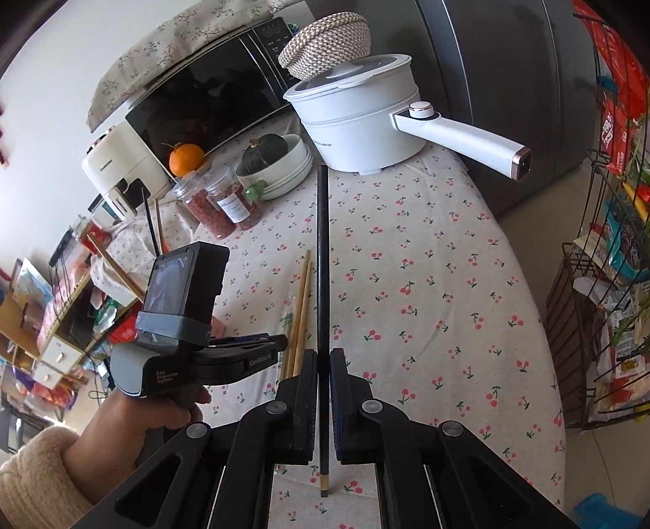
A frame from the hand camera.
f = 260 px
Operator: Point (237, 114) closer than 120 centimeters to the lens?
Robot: yes
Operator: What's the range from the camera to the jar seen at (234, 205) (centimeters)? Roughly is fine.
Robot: The depth is 44 centimeters.
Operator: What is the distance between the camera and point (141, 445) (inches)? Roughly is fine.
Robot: Maybe 4 inches.
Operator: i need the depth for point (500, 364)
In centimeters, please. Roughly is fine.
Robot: Approximately 18 centimeters.
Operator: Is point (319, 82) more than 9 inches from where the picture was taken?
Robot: yes
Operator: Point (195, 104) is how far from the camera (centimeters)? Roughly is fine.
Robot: Around 48 centimeters.
